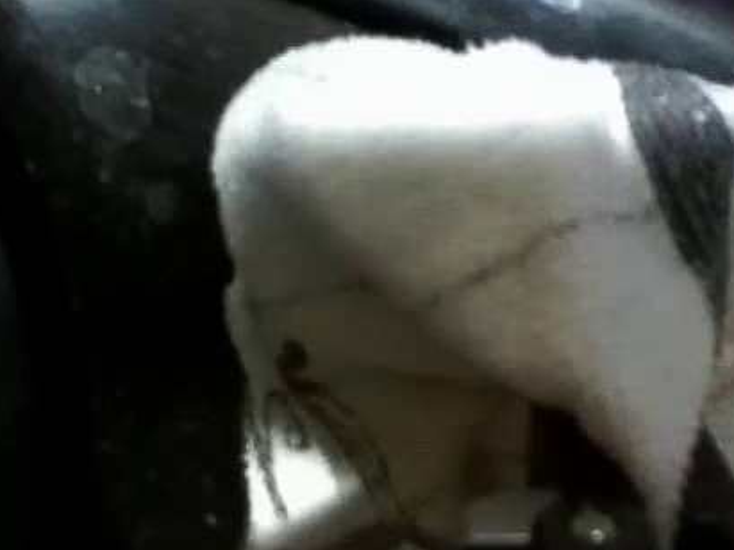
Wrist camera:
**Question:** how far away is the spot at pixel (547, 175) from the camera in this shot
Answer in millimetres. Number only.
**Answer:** 154

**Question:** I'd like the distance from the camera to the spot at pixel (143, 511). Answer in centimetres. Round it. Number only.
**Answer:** 24

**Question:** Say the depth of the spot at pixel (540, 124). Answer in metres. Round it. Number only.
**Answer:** 0.16

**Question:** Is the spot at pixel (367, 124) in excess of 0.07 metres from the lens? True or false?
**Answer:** True

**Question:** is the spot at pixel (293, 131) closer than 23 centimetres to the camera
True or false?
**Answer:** True

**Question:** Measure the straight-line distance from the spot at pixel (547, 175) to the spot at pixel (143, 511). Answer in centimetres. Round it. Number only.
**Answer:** 12

